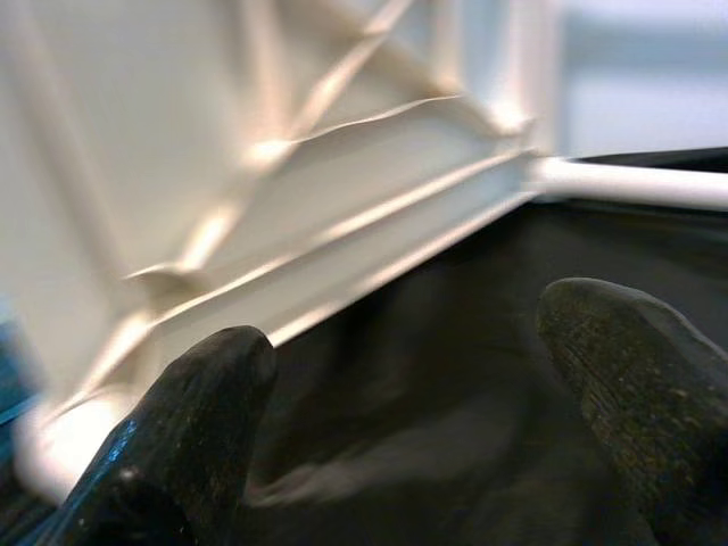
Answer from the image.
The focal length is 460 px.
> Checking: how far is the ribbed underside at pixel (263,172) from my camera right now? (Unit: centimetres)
25.3 cm.
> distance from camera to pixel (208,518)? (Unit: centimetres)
6.8 cm.
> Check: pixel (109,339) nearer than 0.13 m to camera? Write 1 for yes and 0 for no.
0
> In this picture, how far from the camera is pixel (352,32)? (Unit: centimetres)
25.4 cm.
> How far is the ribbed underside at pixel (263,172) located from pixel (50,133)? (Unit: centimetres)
10.0 cm.
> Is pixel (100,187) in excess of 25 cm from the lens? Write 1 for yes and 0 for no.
0
